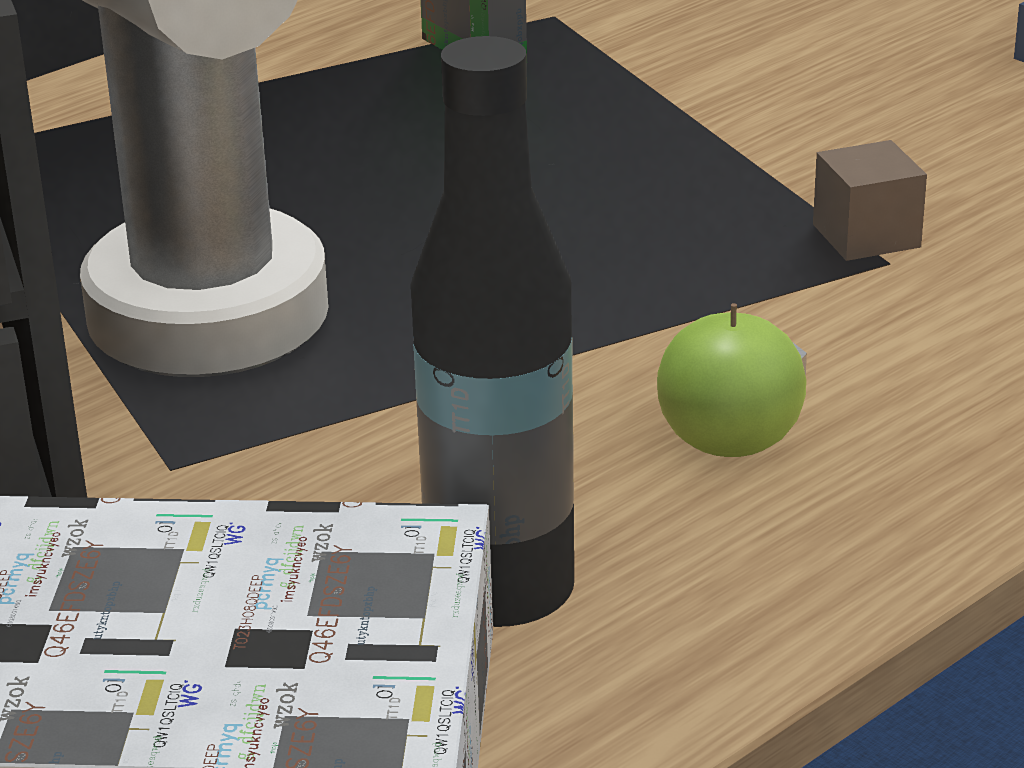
<question>Distance from camera to the bottle at (497, 338): does it exceed 35 cm? True or false?</question>
<answer>True</answer>
<question>Distance from camera to the block at (869, 199): does it exceed 300 cm? True or false?</question>
<answer>False</answer>
<question>Distance from camera to the spot at (113, 398): does it exceed 200 cm? True or false?</question>
<answer>False</answer>
<question>Distance from camera to the spot at (168, 98): does it exceed 70 cm? True or false?</question>
<answer>True</answer>
<question>Distance from camera to the spot at (604, 630): does it exceed 50 cm? True or false?</question>
<answer>True</answer>
<question>Distance from camera to the spot at (246, 114): does it exceed 81 cm? True or false?</question>
<answer>True</answer>
<question>Is it more than 64 cm from the camera to the spot at (640, 165)? True or false?</question>
<answer>True</answer>
